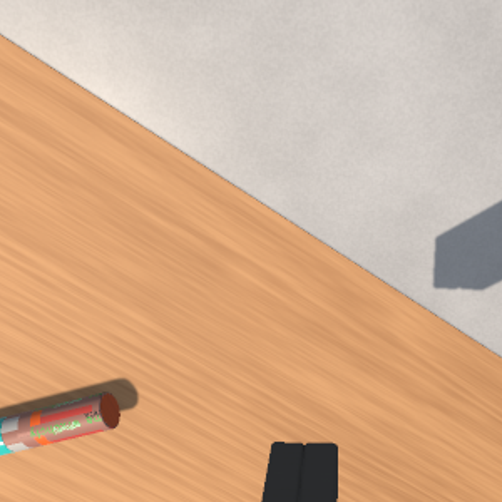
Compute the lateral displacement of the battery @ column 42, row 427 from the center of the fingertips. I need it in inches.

3.0 in to the left

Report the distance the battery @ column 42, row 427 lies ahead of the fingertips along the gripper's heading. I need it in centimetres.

4.5 cm

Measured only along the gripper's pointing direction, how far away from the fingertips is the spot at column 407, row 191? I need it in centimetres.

5.1 cm

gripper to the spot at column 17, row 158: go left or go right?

Left

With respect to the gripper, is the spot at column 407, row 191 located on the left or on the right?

Right

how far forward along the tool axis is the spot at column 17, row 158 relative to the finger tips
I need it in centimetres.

5.3 cm

